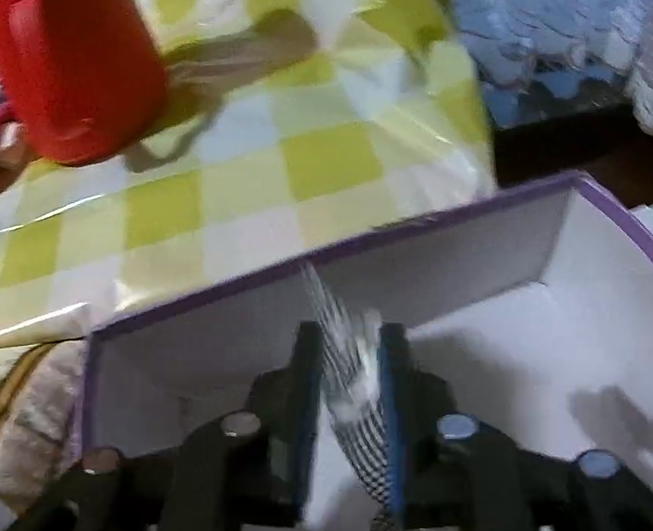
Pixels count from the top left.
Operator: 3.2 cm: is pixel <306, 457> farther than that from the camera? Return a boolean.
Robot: true
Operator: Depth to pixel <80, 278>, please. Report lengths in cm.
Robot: 27.2
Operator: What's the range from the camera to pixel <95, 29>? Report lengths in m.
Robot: 0.266
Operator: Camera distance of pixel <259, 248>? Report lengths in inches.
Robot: 10.4
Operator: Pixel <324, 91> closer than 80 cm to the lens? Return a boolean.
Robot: true
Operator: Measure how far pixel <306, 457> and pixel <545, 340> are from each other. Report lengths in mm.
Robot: 283
